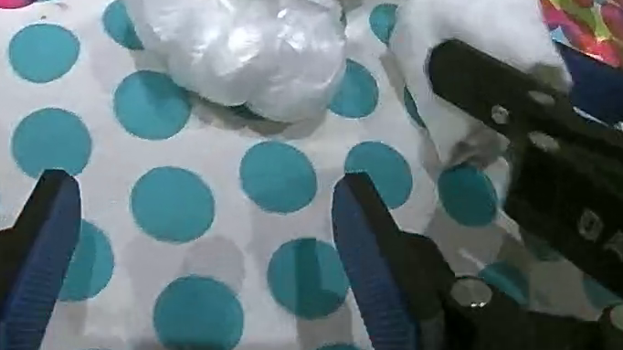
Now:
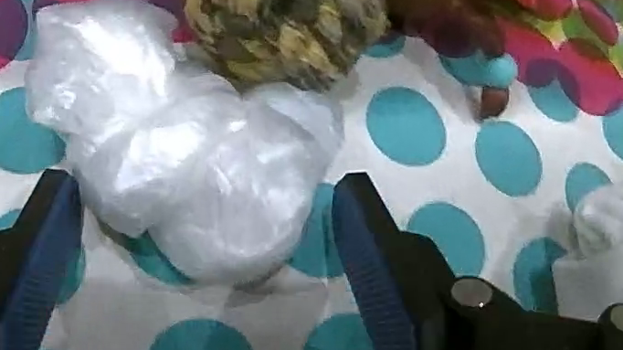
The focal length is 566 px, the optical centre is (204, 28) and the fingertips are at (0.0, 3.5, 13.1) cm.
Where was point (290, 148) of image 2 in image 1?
[328, 16]
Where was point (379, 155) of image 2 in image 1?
[380, 44]
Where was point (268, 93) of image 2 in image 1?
out of view
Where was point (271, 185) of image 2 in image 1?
[323, 39]
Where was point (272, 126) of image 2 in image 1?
[313, 10]
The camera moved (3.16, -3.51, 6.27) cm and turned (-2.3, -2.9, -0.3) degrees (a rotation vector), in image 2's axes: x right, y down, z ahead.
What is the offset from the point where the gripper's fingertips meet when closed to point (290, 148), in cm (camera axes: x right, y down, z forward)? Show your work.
Same point in image 1: (328, 16)
Lens distortion: small
With the camera's turn undone = (328, 16) rotated by (2.3, 2.9, 0.3) degrees = (359, -6)
Parallax in y = -6 - 148 = -154 px
Pixels from centre = -6 - 28 = -34 px
Depth = (focal length · move down - pixels from centre · move ahead) / parallax = (566 · (-3.51) - (-34) · 6.27) / (-154) = (-1986.66 - (-213.18)) / (-154) = -1773.48 / (-154) = 11.5 cm
Right of the camera = (x - centre x) · depth / focal length = (290 - 204) · 11.5 / 566 = 1.7 cm
Down from the camera = (y - centre y) · depth / focal length = (148 - 28) · 11.5 / 566 = 2.4 cm
From the fingertips = (right, down, depth) - fingertips = (1.7, 2.4, 11.5) - (0.0, 3.5, 13.1) = (1.7, -1.1, -1.6) cm
Is that point where the fingertips would close? maybe
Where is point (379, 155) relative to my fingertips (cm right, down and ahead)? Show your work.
Same point in image 1: (380, 44)
Lens distortion: small
With the camera's turn undone = (380, 44) rotated by (2.3, 2.9, 0.3) degrees = (412, 22)
Parallax in y = 22 - 155 = -133 px
Pixels from centre = 22 - 28 = -6 px
Depth = (focal length · move down - pixels from centre · move ahead) / parallax = (566 · (-3.51) - (-6) · 6.27) / (-133) = (-1986.66 - (-37.62)) / (-133) = -1949.04 / (-133) = 14.7 cm
Right of the camera ≈ 4.8 cm
Down from the camera ≈ 3.5 cm
From the fingertips = (right, down, depth) - fingertips = (4.8, 3.5, 14.7) - (0.0, 3.5, 13.1) = (4.8, 0.0, 1.6) cm
Is that point where the fingertips would close? no
